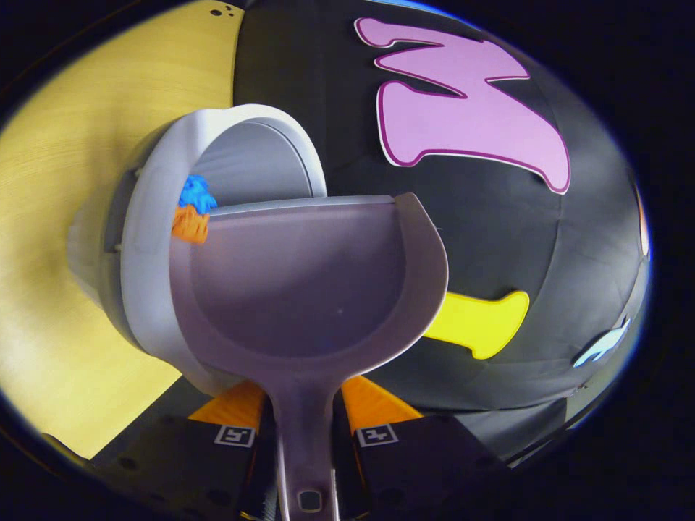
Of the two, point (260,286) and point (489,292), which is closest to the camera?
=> point (260,286)
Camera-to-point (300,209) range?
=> about 17.3 cm
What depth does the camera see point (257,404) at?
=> about 8.2 cm
